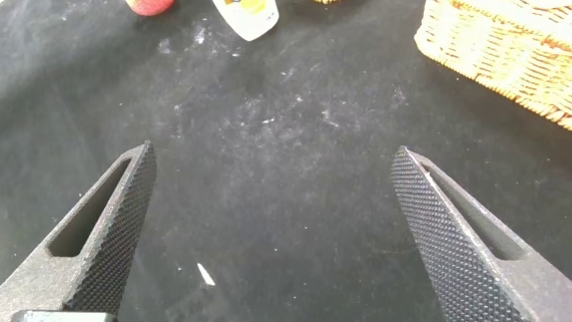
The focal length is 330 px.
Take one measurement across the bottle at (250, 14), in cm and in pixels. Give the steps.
Actual size ≈ 6.1 cm
Edges: (221, 14), (277, 14)
Size in the image = 277 - 221 = 56 px
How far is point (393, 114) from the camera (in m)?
0.274
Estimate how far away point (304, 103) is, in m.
0.307
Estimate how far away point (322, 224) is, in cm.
25.4
